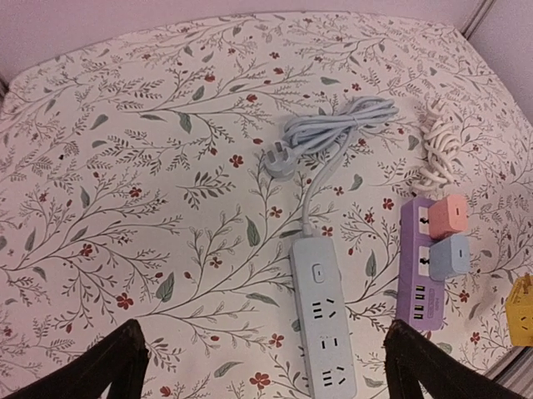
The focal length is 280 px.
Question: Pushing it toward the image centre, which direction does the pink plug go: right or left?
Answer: left

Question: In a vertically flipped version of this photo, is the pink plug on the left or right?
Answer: right

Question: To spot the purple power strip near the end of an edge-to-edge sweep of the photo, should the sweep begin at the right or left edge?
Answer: left

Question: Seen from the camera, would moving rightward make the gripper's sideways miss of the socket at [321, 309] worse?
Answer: no

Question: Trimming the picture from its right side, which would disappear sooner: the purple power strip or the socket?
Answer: the purple power strip

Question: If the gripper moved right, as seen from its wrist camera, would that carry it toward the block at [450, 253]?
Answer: yes

